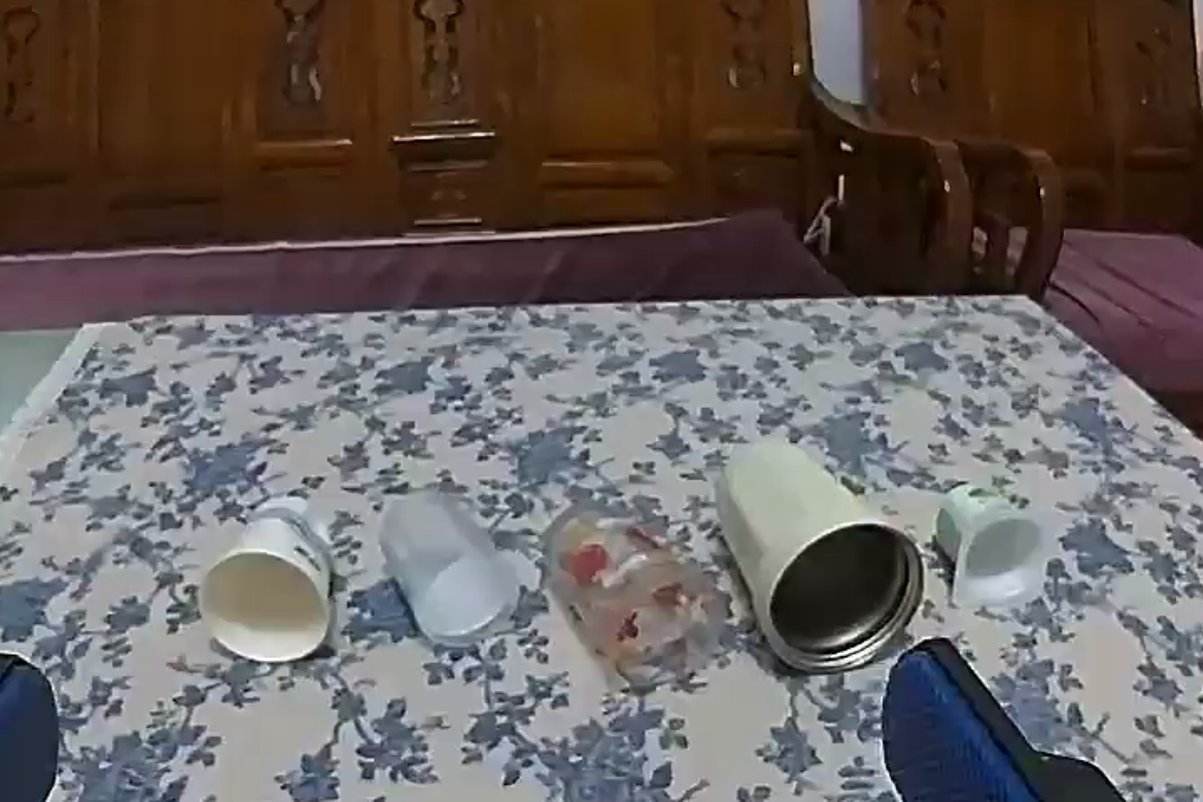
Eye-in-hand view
Horizontally in the photo, is the path from the frosted plastic cup at (452,571) to the white paper cup at (265,593) to the right or to the left? left
At a 5.3 cm opening, is the white paper cup at (265,593) narrow enough for the gripper fingers? Reply YES or NO. NO
Is the frosted plastic cup at (452,571) more than 10 cm wide? Reply YES or NO. NO
